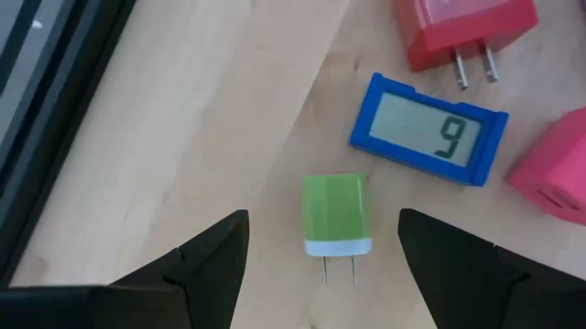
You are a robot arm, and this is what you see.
> If the pink block located at (546, 177) and the smooth green plug block located at (336, 210) swapped places, would the pink block located at (546, 177) end up farther left in the picture?
yes
> A curtain is lowered over the photo from its top edge. Which of the pink block located at (546, 177) or the red block located at (444, 24) gets covered first?
the red block
> Drawing a vertical divider line midway between the pink block located at (546, 177) and the smooth green plug block located at (336, 210), which side of it is the pink block located at (546, 177) on, left or right?
right
